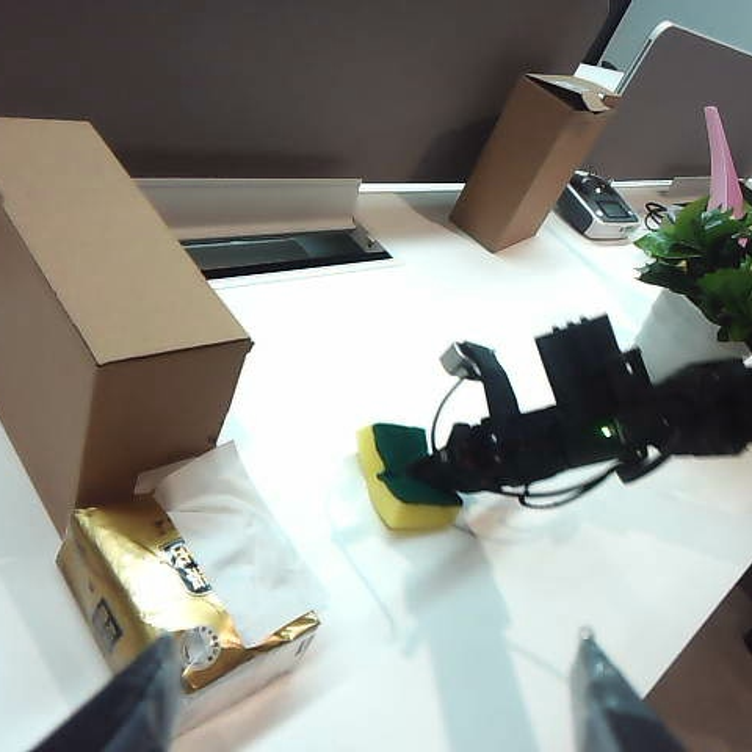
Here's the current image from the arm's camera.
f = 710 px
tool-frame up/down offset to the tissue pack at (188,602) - down: 23 cm
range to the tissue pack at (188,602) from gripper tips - 35 cm
